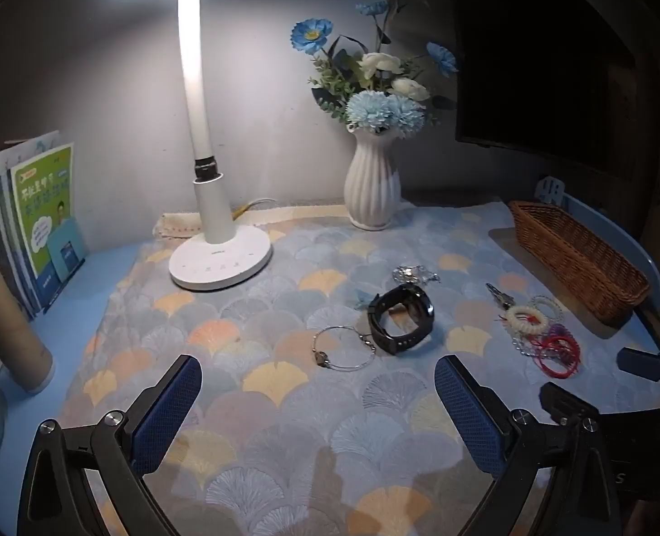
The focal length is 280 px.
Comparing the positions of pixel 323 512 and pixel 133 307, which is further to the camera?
pixel 133 307

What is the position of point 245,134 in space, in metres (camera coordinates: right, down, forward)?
(-0.144, -0.233, 0.432)

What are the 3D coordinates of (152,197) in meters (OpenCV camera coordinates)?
(-0.335, -0.136, 0.443)

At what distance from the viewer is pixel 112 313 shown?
0.295 metres

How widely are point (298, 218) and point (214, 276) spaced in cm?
19.8

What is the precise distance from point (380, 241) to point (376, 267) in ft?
0.240

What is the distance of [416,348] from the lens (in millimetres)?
256

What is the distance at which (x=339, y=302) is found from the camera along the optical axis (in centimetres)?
31.5

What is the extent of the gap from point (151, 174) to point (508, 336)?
0.604m

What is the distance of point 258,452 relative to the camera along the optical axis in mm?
173

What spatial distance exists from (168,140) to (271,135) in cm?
18.8

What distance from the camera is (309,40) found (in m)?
0.301

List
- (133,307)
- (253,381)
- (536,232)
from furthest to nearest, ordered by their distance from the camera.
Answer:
(536,232), (133,307), (253,381)

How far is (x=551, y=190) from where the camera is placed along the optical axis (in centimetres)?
47.3

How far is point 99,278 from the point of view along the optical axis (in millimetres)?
370

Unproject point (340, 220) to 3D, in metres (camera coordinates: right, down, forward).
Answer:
(0.018, -0.084, 0.486)

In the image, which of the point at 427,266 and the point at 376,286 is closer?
the point at 376,286

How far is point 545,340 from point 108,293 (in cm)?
58.7

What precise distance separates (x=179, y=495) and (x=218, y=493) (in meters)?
0.033

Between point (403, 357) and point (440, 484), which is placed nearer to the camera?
point (440, 484)

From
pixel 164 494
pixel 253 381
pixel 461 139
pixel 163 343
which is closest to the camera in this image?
pixel 164 494

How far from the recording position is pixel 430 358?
0.806ft

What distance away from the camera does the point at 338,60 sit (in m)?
0.360
